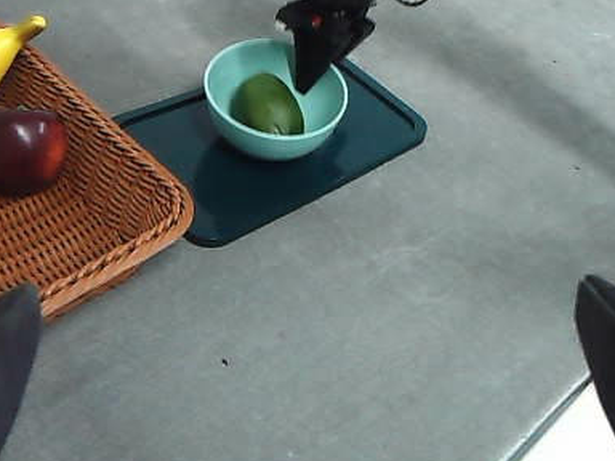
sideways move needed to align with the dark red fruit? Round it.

Roughly 8 in to the left.

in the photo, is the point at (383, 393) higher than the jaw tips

Nope.

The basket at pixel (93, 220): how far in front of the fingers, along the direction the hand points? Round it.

Close to 15 in.

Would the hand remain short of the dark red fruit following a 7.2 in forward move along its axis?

yep

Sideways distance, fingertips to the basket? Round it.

Should be 6 in to the left.

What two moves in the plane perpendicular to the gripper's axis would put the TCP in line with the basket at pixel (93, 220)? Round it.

Shift 6 in to the left and 7 in down.

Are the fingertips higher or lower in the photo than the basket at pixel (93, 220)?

In the photo, the fingertips appear lower than the basket at pixel (93, 220).

